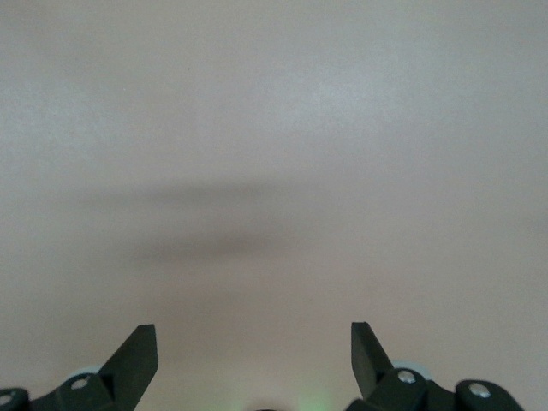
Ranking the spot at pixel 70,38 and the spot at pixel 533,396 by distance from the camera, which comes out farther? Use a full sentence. Given the spot at pixel 70,38 and the spot at pixel 533,396, the farther one from the lens is the spot at pixel 533,396.
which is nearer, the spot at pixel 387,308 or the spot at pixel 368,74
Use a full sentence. In the depth comparison of the spot at pixel 387,308 and the spot at pixel 368,74, the closer one is the spot at pixel 368,74.
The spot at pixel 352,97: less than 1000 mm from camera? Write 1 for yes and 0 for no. 1
